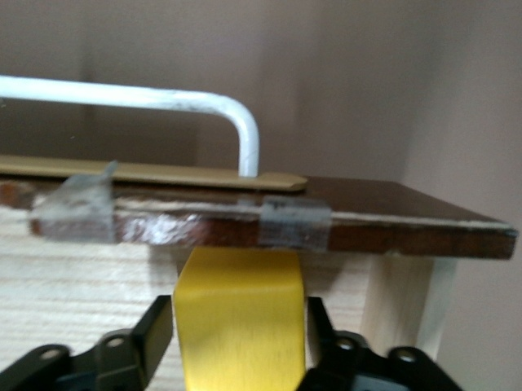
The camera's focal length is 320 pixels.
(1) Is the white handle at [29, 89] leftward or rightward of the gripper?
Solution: left
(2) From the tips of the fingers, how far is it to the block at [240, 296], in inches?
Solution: 1.7
